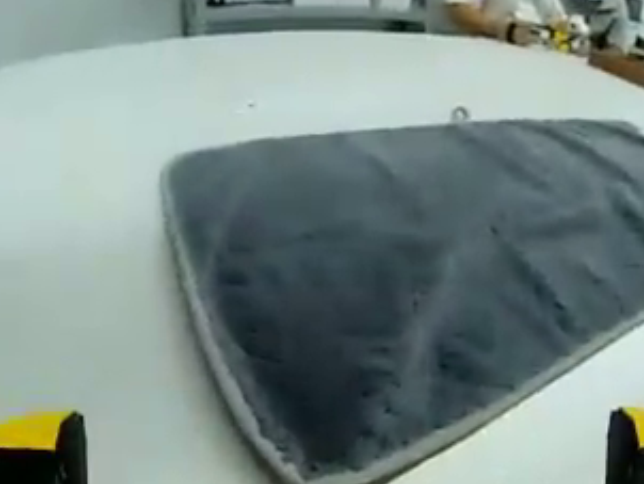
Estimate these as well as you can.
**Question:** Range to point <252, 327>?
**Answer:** About 22.5 cm.

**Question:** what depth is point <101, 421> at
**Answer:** About 17.8 cm.

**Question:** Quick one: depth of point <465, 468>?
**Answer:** About 17.0 cm.

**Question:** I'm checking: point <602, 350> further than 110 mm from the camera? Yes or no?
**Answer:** Yes.

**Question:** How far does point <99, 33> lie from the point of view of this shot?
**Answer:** About 220.1 cm.

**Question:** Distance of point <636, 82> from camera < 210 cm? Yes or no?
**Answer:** Yes.

